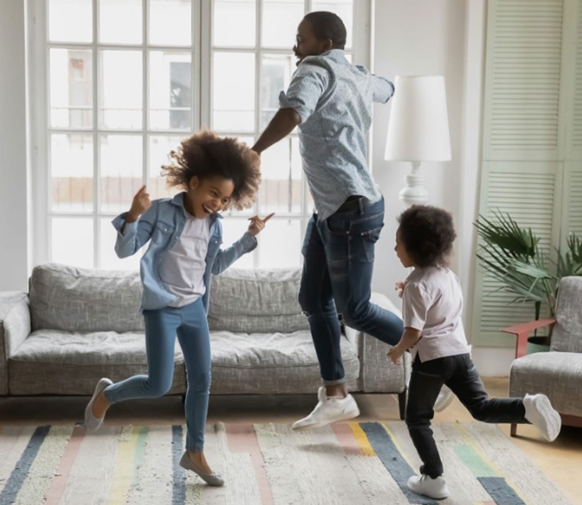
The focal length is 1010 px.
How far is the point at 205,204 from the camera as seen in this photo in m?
3.23

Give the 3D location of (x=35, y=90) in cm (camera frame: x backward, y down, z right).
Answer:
(-506, -81, -129)

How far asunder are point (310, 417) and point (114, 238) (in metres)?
1.78

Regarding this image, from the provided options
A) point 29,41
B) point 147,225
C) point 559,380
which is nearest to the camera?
point 147,225

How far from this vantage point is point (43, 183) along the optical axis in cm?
512

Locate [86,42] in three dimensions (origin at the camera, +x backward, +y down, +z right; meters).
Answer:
(-5.06, -1.06, -1.03)

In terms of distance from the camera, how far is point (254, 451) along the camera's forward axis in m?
3.91

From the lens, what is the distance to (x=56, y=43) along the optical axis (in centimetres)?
503

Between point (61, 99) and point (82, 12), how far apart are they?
0.45 meters

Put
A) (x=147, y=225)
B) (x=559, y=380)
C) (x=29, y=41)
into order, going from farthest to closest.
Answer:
(x=29, y=41) > (x=559, y=380) > (x=147, y=225)

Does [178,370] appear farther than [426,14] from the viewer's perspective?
No

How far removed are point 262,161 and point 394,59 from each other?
33.4 inches

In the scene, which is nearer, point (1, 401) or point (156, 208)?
point (156, 208)

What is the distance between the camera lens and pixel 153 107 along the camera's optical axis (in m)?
5.13

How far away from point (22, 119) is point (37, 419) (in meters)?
1.50

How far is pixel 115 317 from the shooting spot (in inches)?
185

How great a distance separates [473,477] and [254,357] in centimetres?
112

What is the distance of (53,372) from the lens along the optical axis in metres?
4.21

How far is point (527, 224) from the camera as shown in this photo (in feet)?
17.1

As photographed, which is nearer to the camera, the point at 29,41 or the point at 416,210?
the point at 416,210

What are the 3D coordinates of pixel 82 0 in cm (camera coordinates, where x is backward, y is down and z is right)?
(-504, -126, -105)

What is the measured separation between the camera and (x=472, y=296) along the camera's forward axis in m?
5.27

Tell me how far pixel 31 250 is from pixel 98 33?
1.14 meters
